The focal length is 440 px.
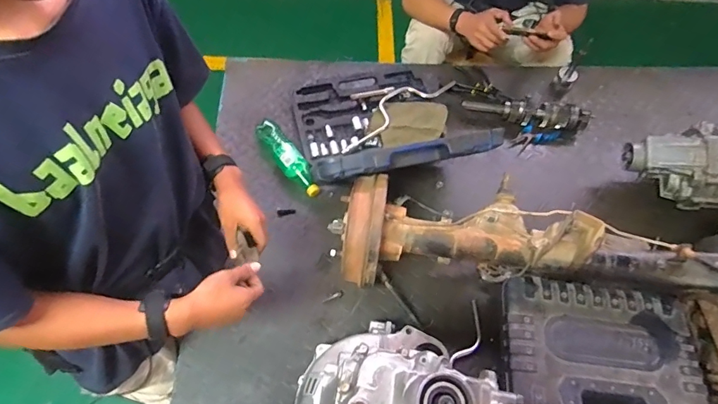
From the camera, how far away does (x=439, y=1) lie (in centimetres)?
131.6

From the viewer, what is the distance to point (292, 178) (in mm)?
1091

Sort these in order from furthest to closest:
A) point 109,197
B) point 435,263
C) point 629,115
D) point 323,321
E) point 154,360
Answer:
point 629,115 → point 435,263 → point 323,321 → point 154,360 → point 109,197

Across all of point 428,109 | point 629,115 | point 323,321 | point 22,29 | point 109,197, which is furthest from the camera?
point 629,115

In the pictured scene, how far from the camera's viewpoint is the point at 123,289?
64.9 centimetres

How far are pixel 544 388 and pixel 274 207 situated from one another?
695mm

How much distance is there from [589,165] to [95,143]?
1.138 metres

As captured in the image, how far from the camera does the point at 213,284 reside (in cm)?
62.4

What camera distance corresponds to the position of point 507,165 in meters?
1.169

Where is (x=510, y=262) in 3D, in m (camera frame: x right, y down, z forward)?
(0.307, 0.122, 0.883)

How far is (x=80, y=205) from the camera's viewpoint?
0.512m

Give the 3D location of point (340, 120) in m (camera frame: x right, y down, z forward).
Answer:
(-0.050, -0.216, 1.153)

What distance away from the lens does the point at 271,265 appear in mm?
1008

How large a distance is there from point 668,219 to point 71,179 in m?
1.267

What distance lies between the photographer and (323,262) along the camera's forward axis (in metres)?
0.982

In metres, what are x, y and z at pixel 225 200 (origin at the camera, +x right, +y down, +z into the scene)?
(-0.230, -0.002, 0.751)

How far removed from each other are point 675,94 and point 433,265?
0.970 m

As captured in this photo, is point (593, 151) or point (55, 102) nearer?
point (55, 102)

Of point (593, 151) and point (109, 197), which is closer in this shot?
point (109, 197)

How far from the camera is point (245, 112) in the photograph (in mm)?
1194

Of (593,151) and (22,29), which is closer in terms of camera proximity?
(22,29)

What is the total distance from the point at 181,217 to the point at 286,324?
35.3cm

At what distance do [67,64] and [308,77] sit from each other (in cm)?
85.7
